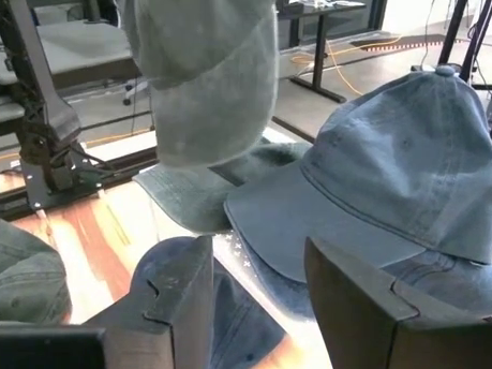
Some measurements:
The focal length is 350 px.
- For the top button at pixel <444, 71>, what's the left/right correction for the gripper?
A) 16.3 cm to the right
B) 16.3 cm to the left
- A
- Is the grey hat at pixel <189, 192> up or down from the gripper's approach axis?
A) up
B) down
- B
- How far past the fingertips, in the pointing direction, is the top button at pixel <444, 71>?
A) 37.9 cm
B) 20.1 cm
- B
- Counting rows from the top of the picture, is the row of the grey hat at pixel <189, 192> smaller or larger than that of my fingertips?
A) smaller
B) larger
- A
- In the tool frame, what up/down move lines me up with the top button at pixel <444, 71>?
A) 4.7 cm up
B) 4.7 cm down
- A
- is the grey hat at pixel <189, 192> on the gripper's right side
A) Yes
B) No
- B
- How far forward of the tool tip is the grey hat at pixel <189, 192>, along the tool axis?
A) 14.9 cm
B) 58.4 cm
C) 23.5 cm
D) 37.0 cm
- C
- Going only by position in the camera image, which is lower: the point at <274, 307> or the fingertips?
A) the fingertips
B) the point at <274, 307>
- B
